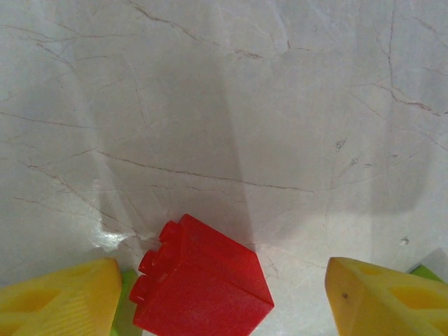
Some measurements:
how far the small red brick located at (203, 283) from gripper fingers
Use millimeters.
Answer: 7 mm
